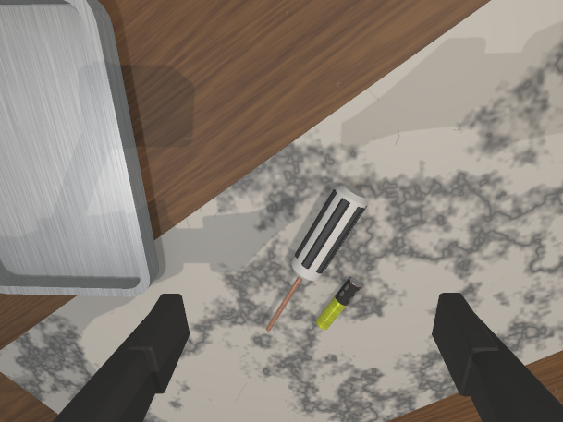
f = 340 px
Query: Which one's closer to the fingers, the screwdriver at column 324, row 237 or the battery at column 338, row 303?
A. the screwdriver
B. the battery
Result: A
Query: Work out where to send the fingers, relative to themselves, to reach the tray at column 68, row 157.
A. left 15cm, up 1cm, forward 13cm
B. right 15cm, up 1cm, forward 13cm
Result: A
Query: Advance the TCP 6.2cm along its approach direction: would it remain short of the surface at column 153, row 29?
A. Yes
B. No
Result: A
Query: How far to the side of the end effector does the surface at column 416, row 114 lie?
A. left 6cm
B. right 6cm
Result: B
Query: Where does the surface at column 416, row 114 lie vertically with respect to the gripper's line of approach, according to the wrist camera?
A. down 4cm
B. up 4cm
Result: B
Query: To line the tool tip up with the surface at column 153, row 29, do you move up or down in the image?
A. up
B. down
Result: A
